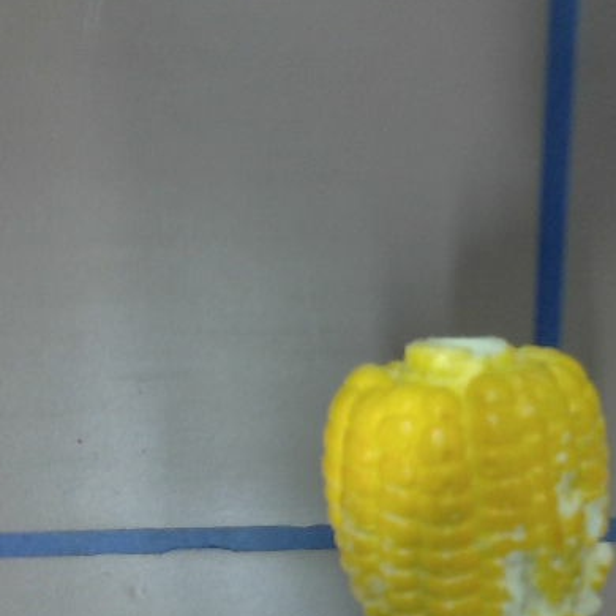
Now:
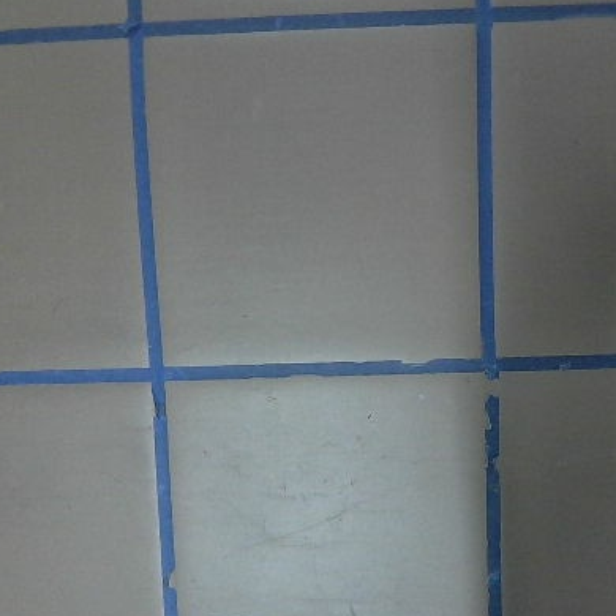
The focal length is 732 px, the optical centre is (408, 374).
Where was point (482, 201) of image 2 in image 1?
[542, 232]
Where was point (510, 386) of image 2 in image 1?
hidden
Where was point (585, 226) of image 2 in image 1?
out of view
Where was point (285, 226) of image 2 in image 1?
[155, 272]
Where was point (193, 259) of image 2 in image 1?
out of view
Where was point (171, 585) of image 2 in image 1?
out of view
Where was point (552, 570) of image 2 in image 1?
out of view
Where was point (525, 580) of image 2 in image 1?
out of view
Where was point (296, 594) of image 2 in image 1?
out of view
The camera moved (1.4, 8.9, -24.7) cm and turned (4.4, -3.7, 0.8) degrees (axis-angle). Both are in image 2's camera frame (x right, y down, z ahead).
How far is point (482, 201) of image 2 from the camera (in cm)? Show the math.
Same point in image 1: (542, 232)
Lens distortion: small
With the camera's turn undone = (542, 232) rotated by (-4.4, 3.7, -0.8) degrees = (588, 286)
Parallax in x = 588 - 482 = 106 px
Pixels from centre = 588 - 408 = 180 px
Depth = (focal length * move right - pixels from centre * move ahead) / parallax = (732 * 1.4 - 180 * (-24.7)) / 106 = (1024.8 - (-4446)) / 106 = 5470.8 / 106 = 51.6 cm
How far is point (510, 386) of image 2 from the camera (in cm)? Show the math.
Same point in image 1: hidden, so can't triangulate
Depth by eye: about 52.5 cm
